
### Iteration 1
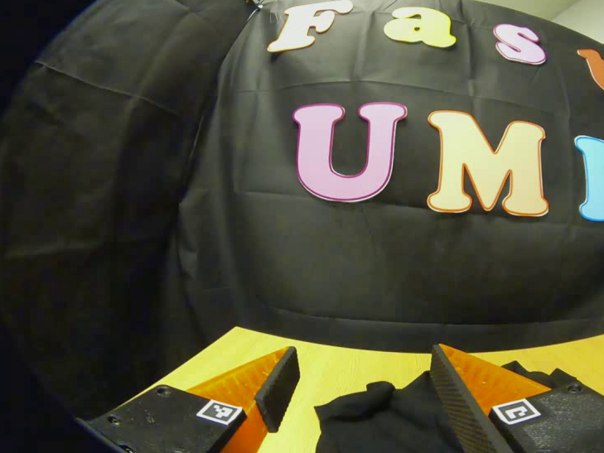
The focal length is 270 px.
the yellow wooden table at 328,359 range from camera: 42.0 centimeters

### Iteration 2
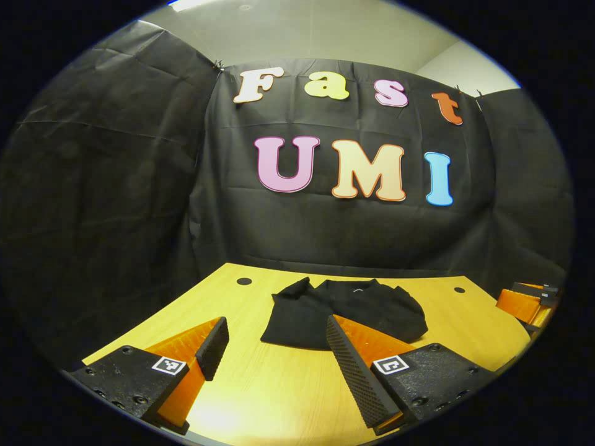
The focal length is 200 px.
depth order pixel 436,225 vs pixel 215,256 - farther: pixel 215,256
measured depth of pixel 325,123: 79.3 centimeters
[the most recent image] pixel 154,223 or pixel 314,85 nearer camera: pixel 154,223
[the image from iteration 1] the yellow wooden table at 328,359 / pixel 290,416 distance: 16.5 centimeters
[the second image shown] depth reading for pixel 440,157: 72.4 centimeters
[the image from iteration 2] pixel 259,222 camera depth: 90.0 centimeters
